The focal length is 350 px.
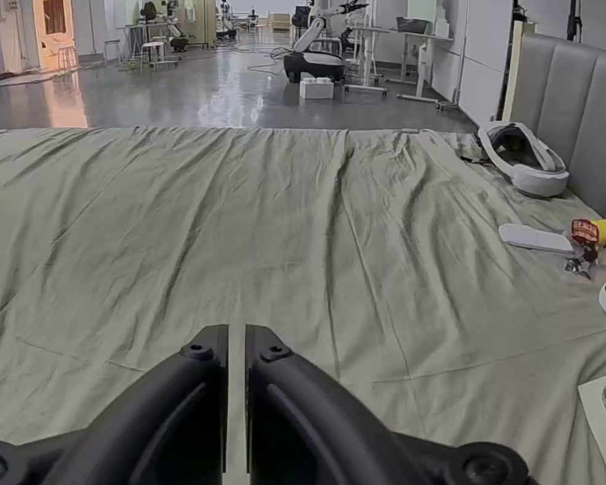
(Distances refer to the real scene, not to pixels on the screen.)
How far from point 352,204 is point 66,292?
0.478 metres

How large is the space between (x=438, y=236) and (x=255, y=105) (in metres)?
2.946

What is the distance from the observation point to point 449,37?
308.9cm

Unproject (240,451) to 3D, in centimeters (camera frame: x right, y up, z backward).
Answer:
(-4.6, -18.6, -27.2)

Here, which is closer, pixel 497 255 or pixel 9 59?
pixel 497 255

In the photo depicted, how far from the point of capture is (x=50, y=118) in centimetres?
282.6

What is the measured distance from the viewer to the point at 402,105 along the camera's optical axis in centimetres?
328.6

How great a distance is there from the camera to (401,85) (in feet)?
13.374

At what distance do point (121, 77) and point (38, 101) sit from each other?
1.341 metres

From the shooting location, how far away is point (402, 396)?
1.086 ft

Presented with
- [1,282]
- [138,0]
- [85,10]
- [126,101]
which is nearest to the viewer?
[1,282]

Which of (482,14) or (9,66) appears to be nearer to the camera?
(482,14)

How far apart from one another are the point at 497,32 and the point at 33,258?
3.050 m

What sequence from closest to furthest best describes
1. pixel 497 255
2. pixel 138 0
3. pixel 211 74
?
pixel 497 255, pixel 211 74, pixel 138 0

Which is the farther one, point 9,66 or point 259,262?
point 9,66

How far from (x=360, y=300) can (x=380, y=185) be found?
32.6cm

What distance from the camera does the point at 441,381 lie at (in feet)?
1.132

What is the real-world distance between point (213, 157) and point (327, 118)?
2.271 m

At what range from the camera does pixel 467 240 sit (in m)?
0.549

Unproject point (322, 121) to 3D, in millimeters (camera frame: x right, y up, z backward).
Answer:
(184, 987, -2755)

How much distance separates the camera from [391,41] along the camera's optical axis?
4.423 m

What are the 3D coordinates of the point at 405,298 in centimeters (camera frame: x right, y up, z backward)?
(13.3, -7.4, -44.3)

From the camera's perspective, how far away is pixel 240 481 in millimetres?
248
